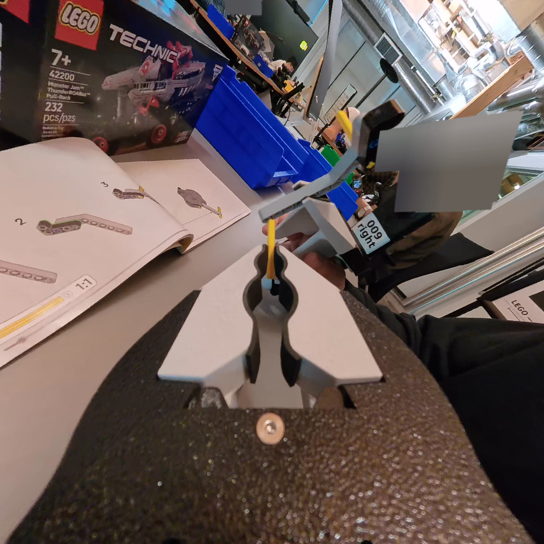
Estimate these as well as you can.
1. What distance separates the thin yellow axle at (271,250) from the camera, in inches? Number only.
5
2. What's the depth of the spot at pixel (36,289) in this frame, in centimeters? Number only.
14
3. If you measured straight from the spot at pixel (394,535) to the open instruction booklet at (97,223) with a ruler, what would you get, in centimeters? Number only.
22
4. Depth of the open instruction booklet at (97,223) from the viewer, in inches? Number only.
7
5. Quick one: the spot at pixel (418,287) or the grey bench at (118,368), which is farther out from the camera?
spot at pixel (418,287)
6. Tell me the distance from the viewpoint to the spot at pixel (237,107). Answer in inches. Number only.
16
